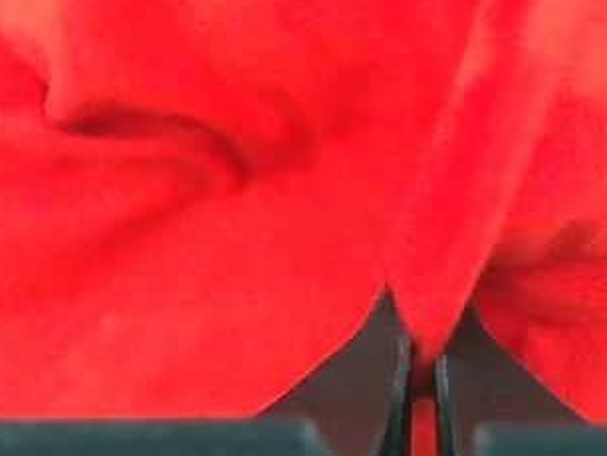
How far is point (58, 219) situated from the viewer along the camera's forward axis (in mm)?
190

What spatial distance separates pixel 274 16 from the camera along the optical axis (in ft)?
0.530

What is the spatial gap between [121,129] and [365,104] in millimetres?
55

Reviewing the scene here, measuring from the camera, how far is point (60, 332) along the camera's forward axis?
7.85 inches

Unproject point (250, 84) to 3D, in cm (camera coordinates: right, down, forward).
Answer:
(-1.1, -3.1, 17.0)

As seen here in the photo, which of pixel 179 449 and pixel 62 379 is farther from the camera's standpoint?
pixel 62 379

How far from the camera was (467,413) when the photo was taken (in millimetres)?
82

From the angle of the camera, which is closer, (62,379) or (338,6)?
(338,6)

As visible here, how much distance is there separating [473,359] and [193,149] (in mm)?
102

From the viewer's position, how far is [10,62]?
18.4 cm

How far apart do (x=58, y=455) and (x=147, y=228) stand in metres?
0.159

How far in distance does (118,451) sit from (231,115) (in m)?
0.142

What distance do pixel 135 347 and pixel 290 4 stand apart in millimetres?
90

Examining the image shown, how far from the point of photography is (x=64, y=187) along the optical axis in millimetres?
189

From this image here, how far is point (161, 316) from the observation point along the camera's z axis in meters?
0.194

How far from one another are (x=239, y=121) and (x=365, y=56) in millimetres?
32

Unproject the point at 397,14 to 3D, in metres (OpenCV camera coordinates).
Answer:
(0.020, -0.044, 0.159)

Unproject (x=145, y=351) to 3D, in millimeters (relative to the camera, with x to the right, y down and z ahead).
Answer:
(-37, 29, 195)

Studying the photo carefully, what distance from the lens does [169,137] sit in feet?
0.594

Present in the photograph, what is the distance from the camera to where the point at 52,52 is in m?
0.164

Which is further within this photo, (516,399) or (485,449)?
(516,399)

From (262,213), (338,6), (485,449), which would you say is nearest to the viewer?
(485,449)

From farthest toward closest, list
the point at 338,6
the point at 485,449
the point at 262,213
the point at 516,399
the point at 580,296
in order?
the point at 262,213 → the point at 338,6 → the point at 580,296 → the point at 516,399 → the point at 485,449
